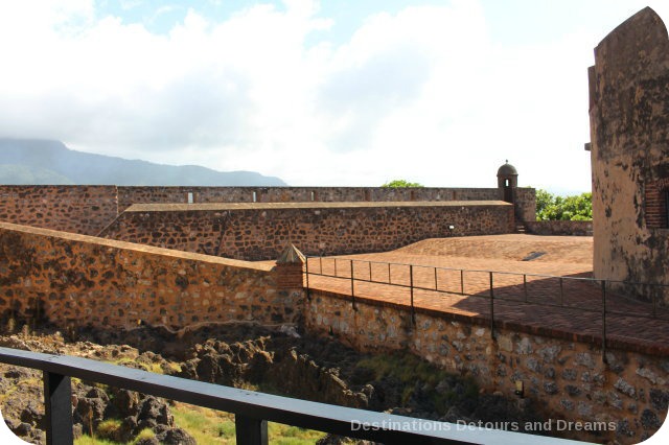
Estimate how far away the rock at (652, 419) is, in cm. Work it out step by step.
Edge pixels: (640, 417), (663, 422)
True span ≈ 24.0 cm
Span in the image = sqrt((663 - 640)^2 + (422 - 417)^2) = 24 px
Focal length ≈ 500 px
Distance = focal length * true span / span in the image = 500 * 24.0 / 24 = 500.0 cm
